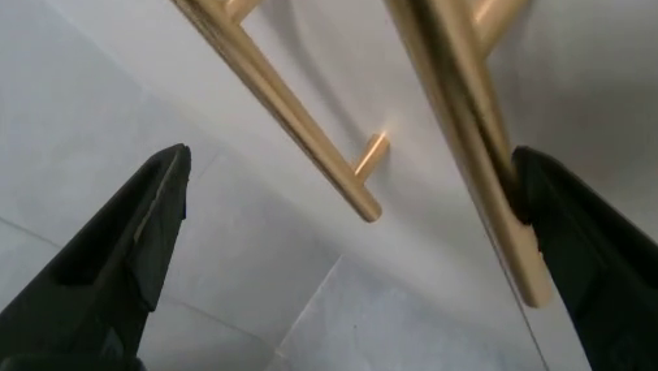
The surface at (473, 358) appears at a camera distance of 68.6 centimetres.
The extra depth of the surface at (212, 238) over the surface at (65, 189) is 15.1 centimetres.
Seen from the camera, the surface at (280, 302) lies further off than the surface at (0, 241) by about 34.6 centimetres.
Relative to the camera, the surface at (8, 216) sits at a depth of 46.2 centimetres.
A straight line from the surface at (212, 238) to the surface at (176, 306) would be 11.9 centimetres long.
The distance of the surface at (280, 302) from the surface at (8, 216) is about 47.3 centimetres.
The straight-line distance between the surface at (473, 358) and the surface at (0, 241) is 66.9 centimetres.
